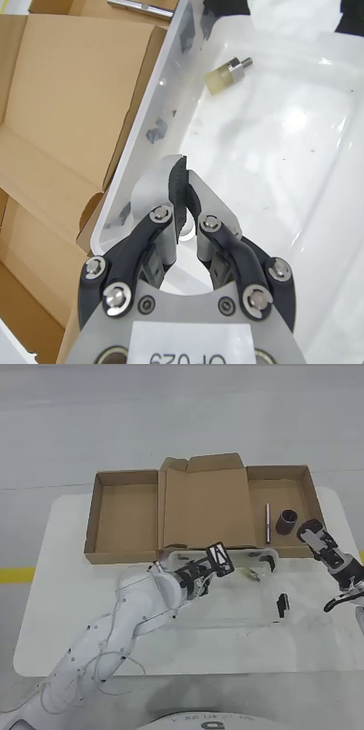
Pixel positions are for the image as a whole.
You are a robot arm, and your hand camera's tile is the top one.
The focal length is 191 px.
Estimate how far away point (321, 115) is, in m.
0.204
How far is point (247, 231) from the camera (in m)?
0.225
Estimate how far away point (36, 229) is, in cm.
35.4
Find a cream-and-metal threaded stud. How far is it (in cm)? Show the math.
Location: (228, 75)
Edges: (206, 87), (252, 59)
Size in pixels = √((252 - 206)² + (87 - 59)²) = 54 px
Physical size ≈ 6.2 cm
Depth = focal length × physical size / size in pixels = 191 × 6.2 / 54 = 21.9 cm
